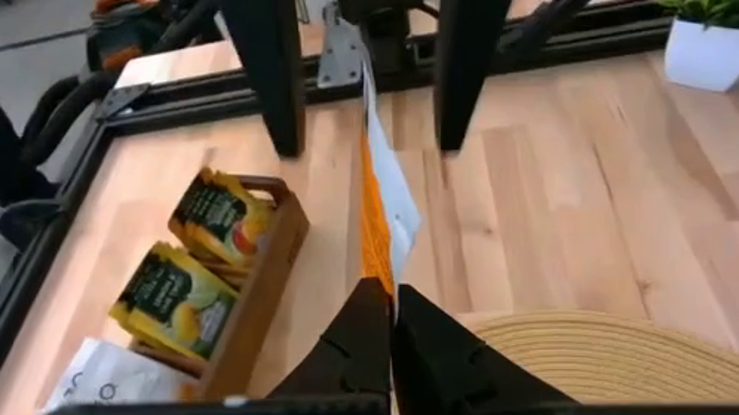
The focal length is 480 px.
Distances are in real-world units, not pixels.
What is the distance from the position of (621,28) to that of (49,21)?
3.563 metres

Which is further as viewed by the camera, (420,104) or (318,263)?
(420,104)

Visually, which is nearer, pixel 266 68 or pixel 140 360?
pixel 266 68

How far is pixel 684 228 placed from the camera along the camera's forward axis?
0.372 metres

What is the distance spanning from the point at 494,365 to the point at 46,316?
500 mm

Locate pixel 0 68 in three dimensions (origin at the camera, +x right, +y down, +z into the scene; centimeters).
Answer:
(-220.4, -83.0, 277.3)

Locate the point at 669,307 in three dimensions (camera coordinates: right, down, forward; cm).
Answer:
(20.7, 6.9, 33.7)

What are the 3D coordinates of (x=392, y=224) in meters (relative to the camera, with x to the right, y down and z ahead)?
(0.005, 0.004, 0.104)

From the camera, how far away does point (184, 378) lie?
0.338 metres

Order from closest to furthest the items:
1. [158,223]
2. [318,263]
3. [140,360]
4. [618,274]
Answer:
[140,360], [618,274], [318,263], [158,223]

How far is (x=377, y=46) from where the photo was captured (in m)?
0.513

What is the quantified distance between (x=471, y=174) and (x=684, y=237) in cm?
17.3

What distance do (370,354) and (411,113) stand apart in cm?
46.6

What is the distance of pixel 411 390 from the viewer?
0.082 meters

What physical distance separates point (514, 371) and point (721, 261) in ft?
1.203

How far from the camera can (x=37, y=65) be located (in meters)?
2.693

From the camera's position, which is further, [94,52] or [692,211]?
[94,52]

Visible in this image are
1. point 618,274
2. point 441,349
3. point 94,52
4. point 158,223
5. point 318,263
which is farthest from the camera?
point 94,52

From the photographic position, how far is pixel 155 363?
1.067 feet

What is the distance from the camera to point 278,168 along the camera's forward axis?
0.505m

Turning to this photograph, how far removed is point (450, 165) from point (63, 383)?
0.354 m

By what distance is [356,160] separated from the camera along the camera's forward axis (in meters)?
0.489

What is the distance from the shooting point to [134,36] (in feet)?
4.718
